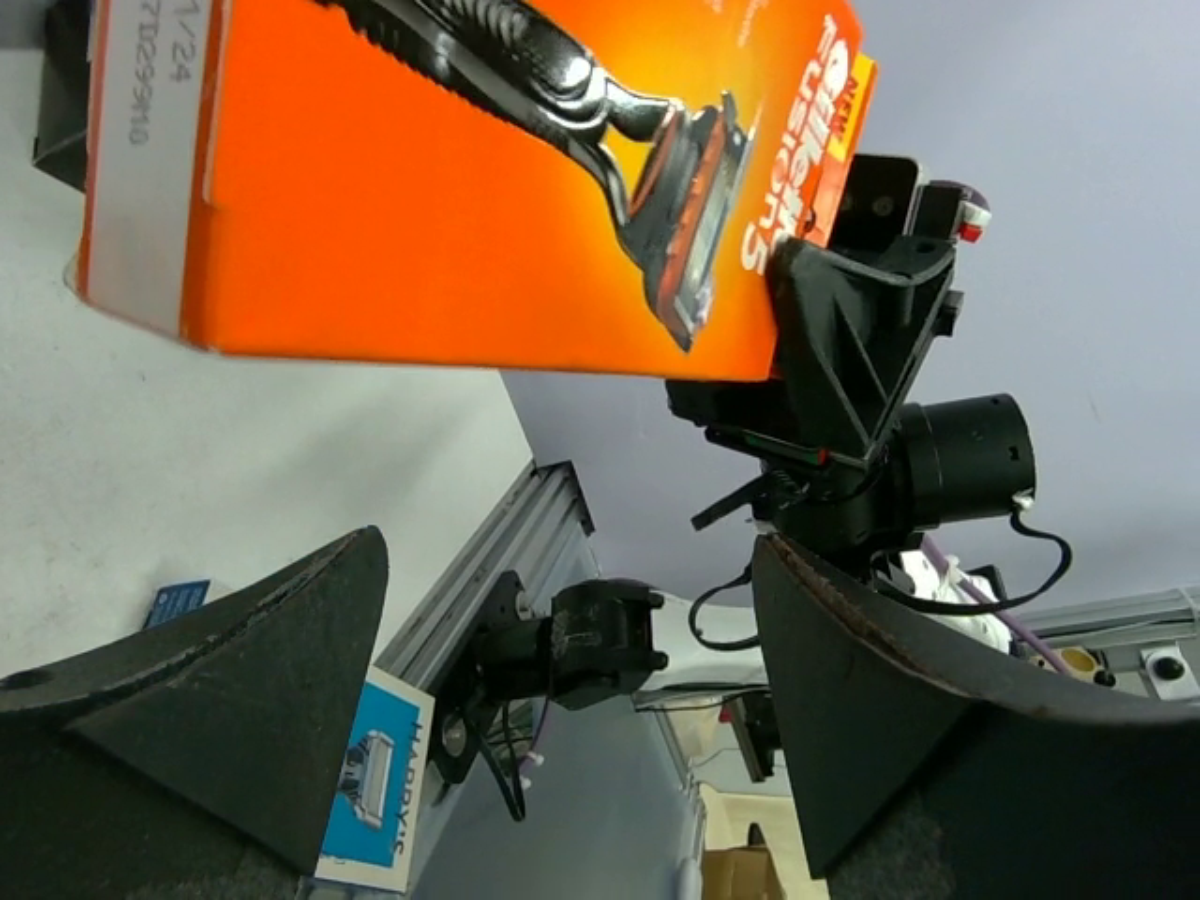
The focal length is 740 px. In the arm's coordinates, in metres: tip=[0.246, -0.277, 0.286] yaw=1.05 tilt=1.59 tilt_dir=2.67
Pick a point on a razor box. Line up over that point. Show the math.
Razor box: at (469, 169)
Spot straight below the gripper: left of the picture
Error right in the picture ~ -0.077 m, after correcting for the viewing angle (in raw pixels, the point is right of the landing spot)
Error up in the picture ~ -0.001 m
Picture right, in the arm's axes = (cos(yaw), sin(yaw)) = (cos(1.05), sin(1.05)) = (0.498, 0.867)
Picture up, in the arm's axes = (-sin(yaw), cos(yaw)) = (-0.867, 0.498)
Move = error right * picture right + error up * picture up = -0.077 * (0.498, 0.867) + (-0.001) * (-0.867, 0.498) = (-0.037, -0.067) m
Target = tip + move = (0.246, -0.277) + (-0.037, -0.067) = (0.209, -0.344) m
Length of the move = sqrt((-0.037)**2 + (-0.067)**2) = 0.077 m
Lined up already (within 0.02 m)? 0.077 >= 0.02, so no
